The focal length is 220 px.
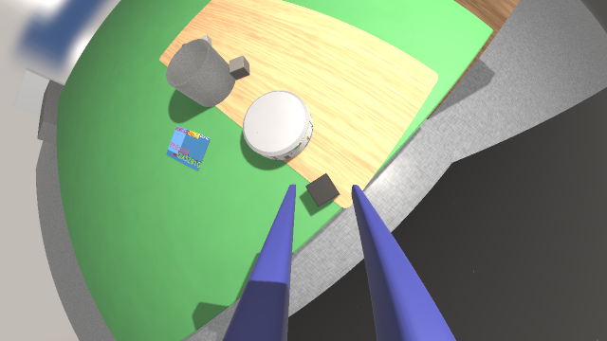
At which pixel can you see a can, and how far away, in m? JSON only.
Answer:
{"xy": [278, 125], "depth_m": 0.249}

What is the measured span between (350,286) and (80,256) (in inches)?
35.26

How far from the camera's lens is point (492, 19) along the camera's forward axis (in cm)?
25.6

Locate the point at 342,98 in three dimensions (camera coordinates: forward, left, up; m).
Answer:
(0.274, -0.052, 0.095)

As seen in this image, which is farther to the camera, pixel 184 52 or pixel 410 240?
pixel 410 240

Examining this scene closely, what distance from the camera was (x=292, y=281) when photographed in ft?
2.833

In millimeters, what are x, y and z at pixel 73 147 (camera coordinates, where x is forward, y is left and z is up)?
(457, 803, 81)

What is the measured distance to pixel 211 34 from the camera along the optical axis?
1.141 feet

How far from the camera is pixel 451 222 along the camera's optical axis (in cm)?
42.0

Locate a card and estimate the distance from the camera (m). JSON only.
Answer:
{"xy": [188, 147], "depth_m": 0.317}

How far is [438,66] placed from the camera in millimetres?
251

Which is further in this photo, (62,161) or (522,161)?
(62,161)

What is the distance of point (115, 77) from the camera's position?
0.428m

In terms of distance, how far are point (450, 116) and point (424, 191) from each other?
1.216 feet

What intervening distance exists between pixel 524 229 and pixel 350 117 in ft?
0.973

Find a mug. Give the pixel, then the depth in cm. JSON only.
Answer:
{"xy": [206, 80], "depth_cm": 25.8}

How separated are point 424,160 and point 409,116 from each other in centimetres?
67.4

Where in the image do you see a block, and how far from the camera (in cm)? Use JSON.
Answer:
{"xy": [322, 189], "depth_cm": 23.6}

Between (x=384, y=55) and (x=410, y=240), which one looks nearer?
(x=384, y=55)

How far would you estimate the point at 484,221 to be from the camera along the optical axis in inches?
11.72

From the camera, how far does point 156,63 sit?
37.9cm
